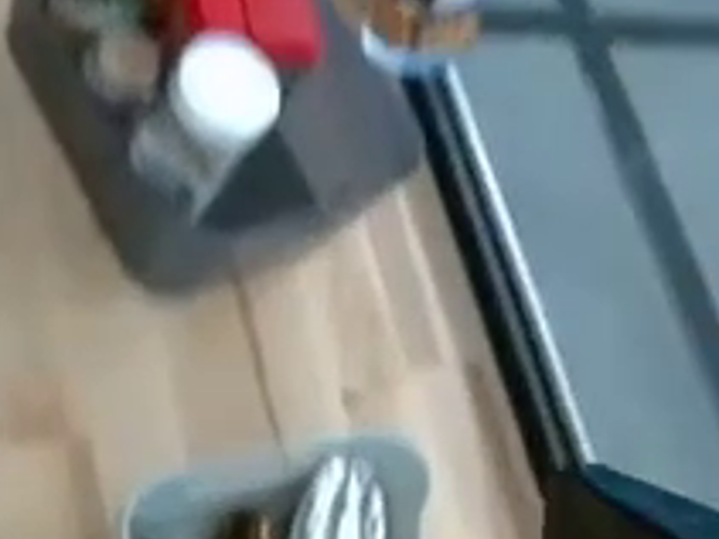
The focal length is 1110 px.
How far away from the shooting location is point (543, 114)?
80.24 inches

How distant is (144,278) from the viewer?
52.5cm

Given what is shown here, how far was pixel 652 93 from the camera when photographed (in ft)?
7.240

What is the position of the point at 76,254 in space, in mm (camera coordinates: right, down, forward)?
(-137, -8, 525)

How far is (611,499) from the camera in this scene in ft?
0.334

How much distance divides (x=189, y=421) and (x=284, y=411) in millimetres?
50

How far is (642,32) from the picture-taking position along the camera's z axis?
89.80 inches

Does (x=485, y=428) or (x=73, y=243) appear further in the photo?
(x=485, y=428)

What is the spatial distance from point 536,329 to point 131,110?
0.248 meters

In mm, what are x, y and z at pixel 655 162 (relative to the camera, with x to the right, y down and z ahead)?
(505, -184, 2117)

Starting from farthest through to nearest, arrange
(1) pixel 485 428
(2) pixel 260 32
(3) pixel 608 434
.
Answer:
1. (3) pixel 608 434
2. (1) pixel 485 428
3. (2) pixel 260 32

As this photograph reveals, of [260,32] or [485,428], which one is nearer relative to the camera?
[260,32]

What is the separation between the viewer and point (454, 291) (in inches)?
24.56

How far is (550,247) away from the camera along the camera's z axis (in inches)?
74.68

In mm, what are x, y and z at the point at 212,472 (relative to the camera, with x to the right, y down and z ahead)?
(-58, 79, 431)

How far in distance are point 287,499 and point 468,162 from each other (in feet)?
0.840

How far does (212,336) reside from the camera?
54.0cm

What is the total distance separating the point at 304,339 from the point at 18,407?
0.501ft

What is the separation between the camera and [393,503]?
482mm

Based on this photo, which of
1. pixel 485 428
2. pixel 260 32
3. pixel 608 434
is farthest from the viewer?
pixel 608 434

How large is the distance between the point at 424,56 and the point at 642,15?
2.004 metres

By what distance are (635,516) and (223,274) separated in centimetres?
44.8
